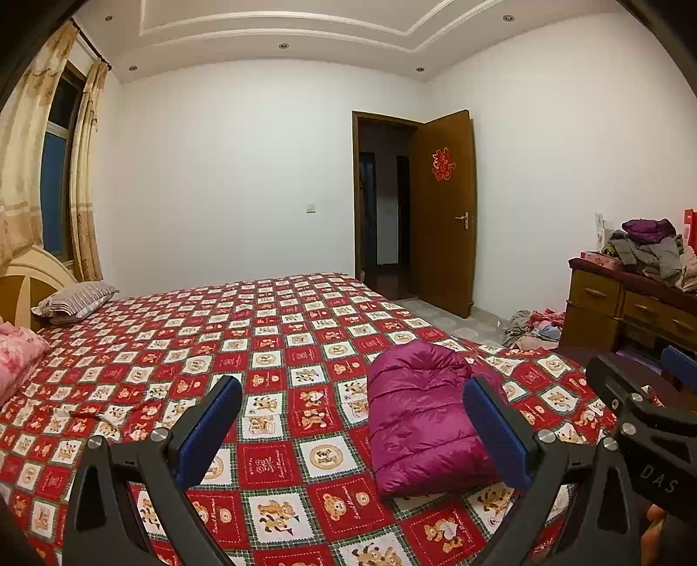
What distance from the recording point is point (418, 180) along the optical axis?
2746mm

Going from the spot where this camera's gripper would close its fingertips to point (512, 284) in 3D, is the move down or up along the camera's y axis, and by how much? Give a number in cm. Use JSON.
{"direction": "up", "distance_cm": 16.0}

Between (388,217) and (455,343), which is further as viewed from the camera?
(388,217)

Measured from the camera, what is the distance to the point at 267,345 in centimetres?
68.6

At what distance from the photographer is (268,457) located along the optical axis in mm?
334

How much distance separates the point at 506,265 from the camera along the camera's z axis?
1967 mm

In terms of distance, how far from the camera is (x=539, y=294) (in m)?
1.668

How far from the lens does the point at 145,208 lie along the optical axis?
1.715 metres

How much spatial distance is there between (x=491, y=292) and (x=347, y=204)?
5.194 ft

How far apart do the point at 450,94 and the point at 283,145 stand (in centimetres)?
179.1

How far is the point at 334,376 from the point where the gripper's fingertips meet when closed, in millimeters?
438

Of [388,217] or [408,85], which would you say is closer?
[408,85]

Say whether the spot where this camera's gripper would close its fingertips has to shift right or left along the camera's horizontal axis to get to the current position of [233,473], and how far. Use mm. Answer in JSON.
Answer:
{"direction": "left", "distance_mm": 168}

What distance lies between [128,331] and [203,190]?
162.5 cm

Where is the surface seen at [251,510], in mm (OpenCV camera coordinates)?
(-126, 266, 245)

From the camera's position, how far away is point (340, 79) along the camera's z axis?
6.724ft

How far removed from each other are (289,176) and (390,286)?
81.81 inches

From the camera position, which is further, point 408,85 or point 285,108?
point 408,85

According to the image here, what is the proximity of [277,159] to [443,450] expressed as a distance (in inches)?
96.69

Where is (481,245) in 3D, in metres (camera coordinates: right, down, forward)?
(1.196, -0.502, 2.231)

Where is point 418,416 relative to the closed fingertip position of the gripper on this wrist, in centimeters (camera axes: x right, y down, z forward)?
(8.8, 11.6, 18.9)

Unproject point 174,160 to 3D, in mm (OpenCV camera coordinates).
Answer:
(-1520, -1199, 1716)

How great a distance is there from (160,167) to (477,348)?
2.565 m

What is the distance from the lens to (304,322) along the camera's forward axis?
0.841m

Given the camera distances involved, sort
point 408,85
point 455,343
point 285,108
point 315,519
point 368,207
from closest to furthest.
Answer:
point 315,519
point 455,343
point 285,108
point 408,85
point 368,207

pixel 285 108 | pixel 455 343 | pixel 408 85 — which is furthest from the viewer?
pixel 408 85

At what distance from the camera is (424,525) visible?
0.741 ft
